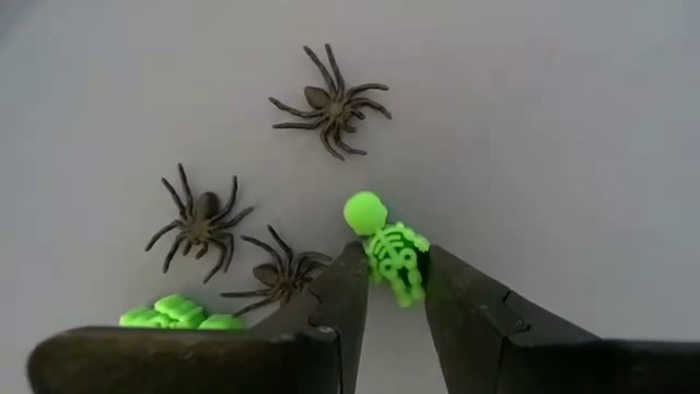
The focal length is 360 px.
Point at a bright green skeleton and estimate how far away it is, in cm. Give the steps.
Location: (392, 244)
Edges: (345, 207), (421, 280)
Span in pixels = √((421 - 345)² + (280 - 207)²) = 105 px
Physical span ≈ 2.9 cm
Distance from the camera = focal length × physical span / span in pixels = 360 × 2.9 / 105 = 9.9 cm
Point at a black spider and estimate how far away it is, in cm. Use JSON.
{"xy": [336, 104], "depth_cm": 10.2}
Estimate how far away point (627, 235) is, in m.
0.099
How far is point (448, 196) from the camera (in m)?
0.102
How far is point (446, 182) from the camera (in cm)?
10.2
